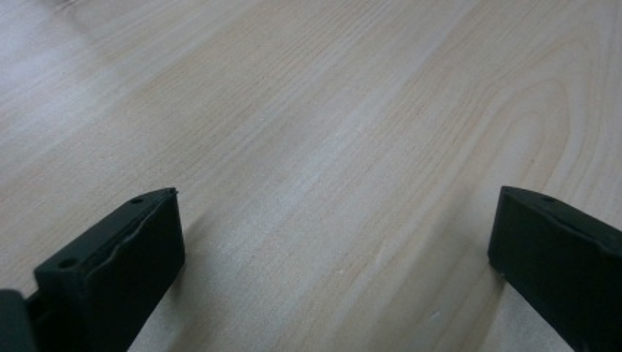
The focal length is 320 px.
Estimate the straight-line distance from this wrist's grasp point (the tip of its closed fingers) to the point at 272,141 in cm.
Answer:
3.2

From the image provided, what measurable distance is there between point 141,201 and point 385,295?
0.072 m

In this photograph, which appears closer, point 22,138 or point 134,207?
point 134,207

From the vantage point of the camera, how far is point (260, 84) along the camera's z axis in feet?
0.434

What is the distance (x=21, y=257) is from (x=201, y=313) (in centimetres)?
6.1

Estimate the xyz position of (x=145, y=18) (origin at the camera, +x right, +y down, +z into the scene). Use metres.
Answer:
(-0.079, -0.076, 0.151)

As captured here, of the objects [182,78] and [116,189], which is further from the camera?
[182,78]

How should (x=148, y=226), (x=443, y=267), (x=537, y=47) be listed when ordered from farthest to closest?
(x=537, y=47), (x=443, y=267), (x=148, y=226)

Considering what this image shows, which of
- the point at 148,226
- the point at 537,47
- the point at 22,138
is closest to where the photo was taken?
the point at 148,226

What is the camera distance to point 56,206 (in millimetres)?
107

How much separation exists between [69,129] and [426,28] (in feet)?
0.519

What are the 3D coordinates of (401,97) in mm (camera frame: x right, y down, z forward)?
(37, -32, 129)

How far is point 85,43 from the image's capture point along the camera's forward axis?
0.470ft

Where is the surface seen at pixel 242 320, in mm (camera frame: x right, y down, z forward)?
(-20, 41, 91)

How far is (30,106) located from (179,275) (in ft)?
0.320

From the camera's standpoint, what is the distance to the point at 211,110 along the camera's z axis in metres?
0.126

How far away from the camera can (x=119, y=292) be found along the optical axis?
0.203 feet

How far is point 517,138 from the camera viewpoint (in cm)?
12.0

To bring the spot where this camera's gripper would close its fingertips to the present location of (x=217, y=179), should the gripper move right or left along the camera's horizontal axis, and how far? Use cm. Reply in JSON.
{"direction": "left", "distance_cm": 4.2}

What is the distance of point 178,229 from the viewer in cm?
8.4

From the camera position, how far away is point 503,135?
121 mm

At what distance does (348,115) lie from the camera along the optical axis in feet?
0.410

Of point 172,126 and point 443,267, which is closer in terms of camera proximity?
point 443,267

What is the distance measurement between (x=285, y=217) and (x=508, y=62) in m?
0.120

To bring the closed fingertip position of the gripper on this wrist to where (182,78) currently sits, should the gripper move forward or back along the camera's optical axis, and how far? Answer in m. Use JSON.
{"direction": "forward", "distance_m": 0.020}

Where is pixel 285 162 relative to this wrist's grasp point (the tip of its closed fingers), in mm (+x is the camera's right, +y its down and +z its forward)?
(-19, -13, 2)

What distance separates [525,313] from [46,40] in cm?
21.6
